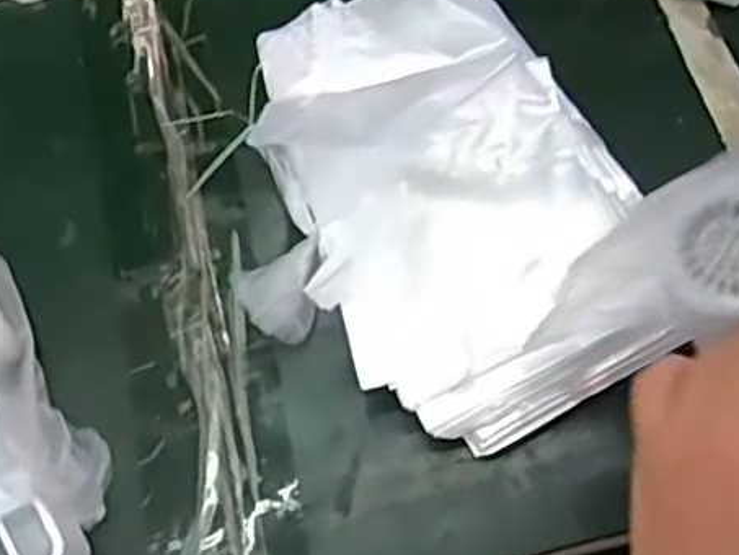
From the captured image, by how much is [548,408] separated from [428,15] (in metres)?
0.224

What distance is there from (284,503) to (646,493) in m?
0.188

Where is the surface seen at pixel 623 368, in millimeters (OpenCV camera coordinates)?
(118, 41, 428)

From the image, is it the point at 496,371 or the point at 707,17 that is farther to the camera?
the point at 707,17

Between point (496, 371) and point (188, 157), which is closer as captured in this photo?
point (496, 371)

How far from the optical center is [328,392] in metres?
0.467

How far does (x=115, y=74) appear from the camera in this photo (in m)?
0.553

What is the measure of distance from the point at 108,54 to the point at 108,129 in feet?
0.173

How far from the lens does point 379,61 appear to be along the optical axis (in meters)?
0.492

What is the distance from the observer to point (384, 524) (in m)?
0.439

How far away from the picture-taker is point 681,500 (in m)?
0.303

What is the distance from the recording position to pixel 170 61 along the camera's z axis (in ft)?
1.788

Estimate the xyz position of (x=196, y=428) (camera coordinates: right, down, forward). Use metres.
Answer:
(-0.086, 0.074, 0.467)

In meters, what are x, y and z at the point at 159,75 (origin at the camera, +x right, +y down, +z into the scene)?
(-0.125, -0.121, 0.544)

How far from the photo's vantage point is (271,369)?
47.3 cm

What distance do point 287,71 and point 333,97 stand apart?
0.152 feet

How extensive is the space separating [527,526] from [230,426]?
0.493ft

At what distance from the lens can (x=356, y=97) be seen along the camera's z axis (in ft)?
1.513

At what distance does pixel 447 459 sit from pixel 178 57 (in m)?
0.282

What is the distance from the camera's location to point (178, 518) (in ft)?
1.469
